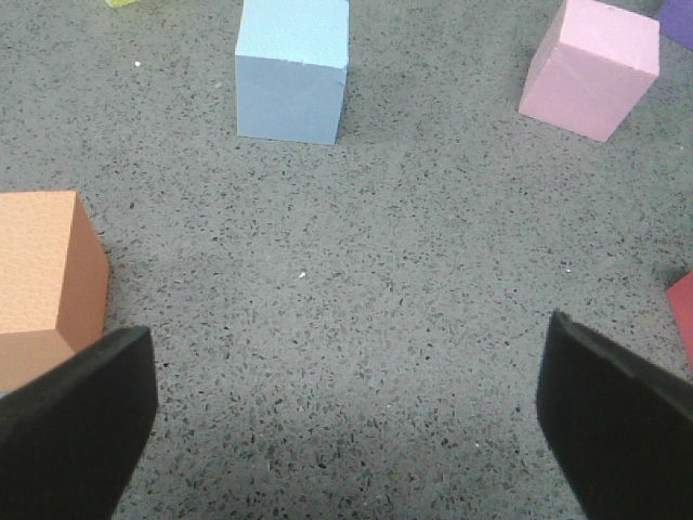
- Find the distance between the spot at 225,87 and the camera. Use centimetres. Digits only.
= 34.4
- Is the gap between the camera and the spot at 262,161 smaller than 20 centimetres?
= nope
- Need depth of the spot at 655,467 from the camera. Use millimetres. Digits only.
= 70
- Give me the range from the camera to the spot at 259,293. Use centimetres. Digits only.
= 26.8
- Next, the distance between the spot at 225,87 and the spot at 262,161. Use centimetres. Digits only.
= 6.6
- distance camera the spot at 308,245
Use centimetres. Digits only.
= 28.7
